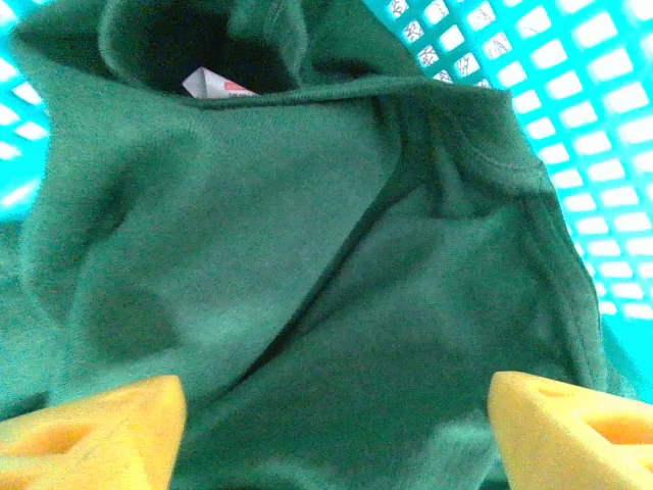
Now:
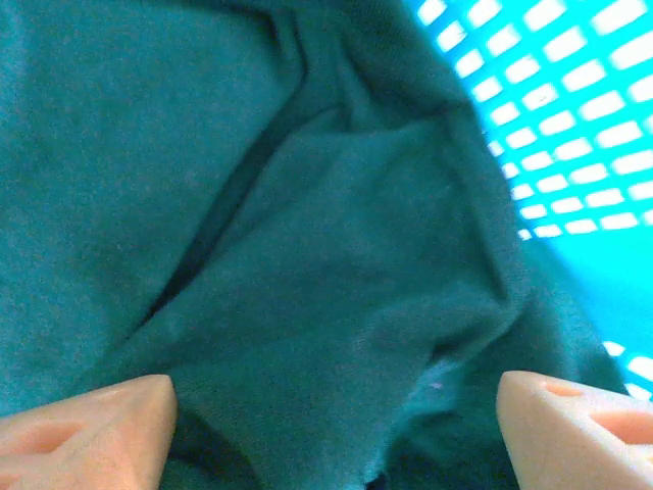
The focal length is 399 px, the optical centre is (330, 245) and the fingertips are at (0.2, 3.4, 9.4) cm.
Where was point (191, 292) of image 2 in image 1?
[288, 358]
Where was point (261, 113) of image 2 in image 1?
[367, 193]
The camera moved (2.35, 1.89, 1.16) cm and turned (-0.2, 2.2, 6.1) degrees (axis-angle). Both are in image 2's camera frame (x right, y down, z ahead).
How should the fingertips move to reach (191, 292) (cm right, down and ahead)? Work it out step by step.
Same point in image 1: (288, 358)
Lens distortion: small
Corrected for the turn = (288, 358) rotated by (0.2, -2.2, -6.1) degrees = (285, 362)
Disparity in x = 285 − 191 = 94 px
Pixels from centre = 285 − 330 = -45 px
Depth = (focal length × move right − pixels from centre × move ahead) / disparity = (399 × 2.35 − (-45) × 1.16) / 94 = (937.65 − (-52.2)) / 94 = 989.85 / 94 = 10.5 cm
Right of the camera = (x − centre x) × depth / focal length = (191 − 330) × 10.5 / 399 = -3.7 cm
Down from the camera = (y − centre y) × depth / focal length = (292 − 245) × 10.5 / 399 = 1.2 cm
Offset = (right, down, depth) − fingertips = (-3.7, 1.2, 10.5) − (0.2, 3.4, 9.4) = (-3.9, -2.2, 1.1) cm
Between the fingers? no
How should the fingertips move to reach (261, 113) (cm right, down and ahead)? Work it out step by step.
Same point in image 1: (367, 193)
Lens distortion: small
Corrected for the turn = (367, 193) rotated by (0.2, -2.2, -6.1) degrees = (346, 189)
Disparity in x = 346 − 261 = 85 px
Pixels from centre = 346 − 330 = 16 px
Depth = (focal length × move right − pixels from centre × move ahead) / disparity = (399 × 2.35 − 16 × 1.16) / 85 = (937.65 − 18.56) / 85 = 919.09 / 85 = 10.8 cm
Right of the camera = (x − centre x) × depth / focal length = (261 − 330) × 10.8 / 399 = -1.9 cm
Down from the camera = (y − centre y) × depth / focal length = (113 − 245) × 10.8 / 399 = -3.6 cm
Offset = (right, down, depth) − fingertips = (-1.9, -3.6, 10.8) − (0.2, 3.4, 9.4) = (-2.1, -7.0, 1.4) cm
Between the fingers? no
